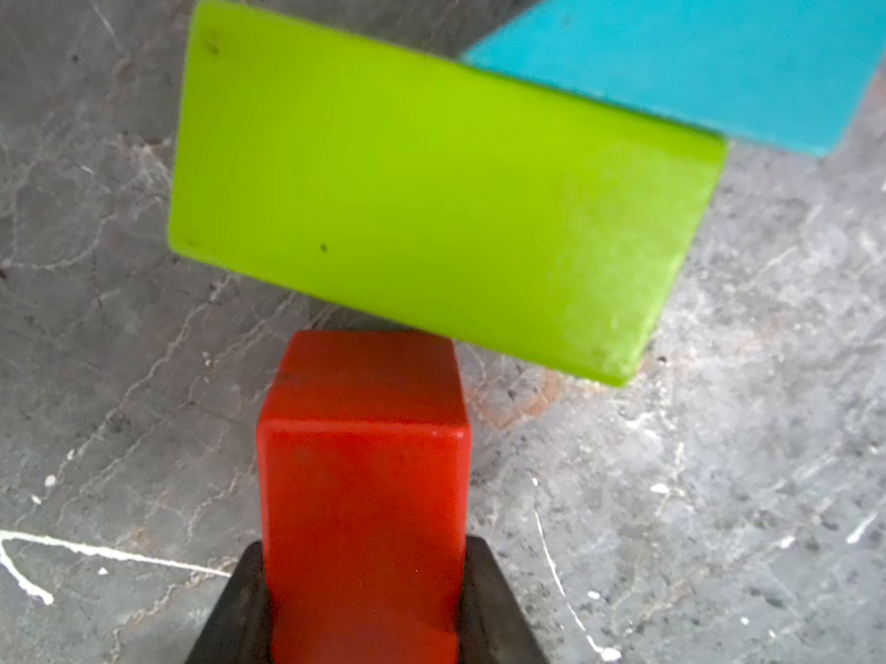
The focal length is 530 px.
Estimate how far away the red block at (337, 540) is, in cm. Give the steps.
Physical size ≈ 3.0 cm
Edge pixels: (262, 537), (464, 546)
Apparent size = √((464 − 262)² + (546 − 537)²) = 202 px
Distance = focal length × physical size ÷ apparent size = 530 × 3.0 ÷ 202 = 7.9 cm
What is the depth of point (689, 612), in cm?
10.7
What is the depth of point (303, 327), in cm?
10.1
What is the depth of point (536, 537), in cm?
10.7
